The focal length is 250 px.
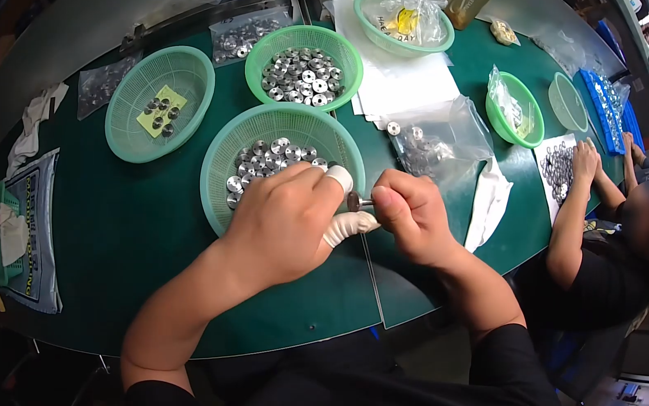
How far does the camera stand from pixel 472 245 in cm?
35.3

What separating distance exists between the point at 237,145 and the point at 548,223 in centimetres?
62.4

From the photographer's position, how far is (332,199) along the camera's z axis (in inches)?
7.41

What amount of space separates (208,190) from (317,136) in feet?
0.52

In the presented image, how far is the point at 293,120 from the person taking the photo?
0.32 metres

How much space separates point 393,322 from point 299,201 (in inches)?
10.25

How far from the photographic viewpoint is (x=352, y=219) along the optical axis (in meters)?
0.20

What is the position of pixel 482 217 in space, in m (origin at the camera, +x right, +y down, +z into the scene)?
(0.269, 0.027, 0.368)

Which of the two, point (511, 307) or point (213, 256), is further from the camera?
point (511, 307)

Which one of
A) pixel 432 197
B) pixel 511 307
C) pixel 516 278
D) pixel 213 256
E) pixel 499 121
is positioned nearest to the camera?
pixel 213 256

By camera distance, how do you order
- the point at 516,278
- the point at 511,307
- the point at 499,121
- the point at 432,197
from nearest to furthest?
1. the point at 432,197
2. the point at 511,307
3. the point at 499,121
4. the point at 516,278

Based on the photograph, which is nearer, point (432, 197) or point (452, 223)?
point (432, 197)

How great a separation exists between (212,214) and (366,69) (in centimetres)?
32.9

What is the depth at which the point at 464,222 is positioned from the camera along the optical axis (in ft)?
1.20

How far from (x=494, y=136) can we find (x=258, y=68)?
1.490 feet

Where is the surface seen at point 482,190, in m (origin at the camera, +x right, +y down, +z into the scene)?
(0.269, -0.018, 0.368)

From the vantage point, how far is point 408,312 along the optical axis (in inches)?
13.11

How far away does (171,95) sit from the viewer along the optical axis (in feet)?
1.09

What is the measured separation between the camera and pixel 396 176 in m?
0.23

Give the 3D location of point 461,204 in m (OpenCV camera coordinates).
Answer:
(0.224, 0.005, 0.370)

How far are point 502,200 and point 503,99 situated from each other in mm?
186

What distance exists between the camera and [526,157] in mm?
406
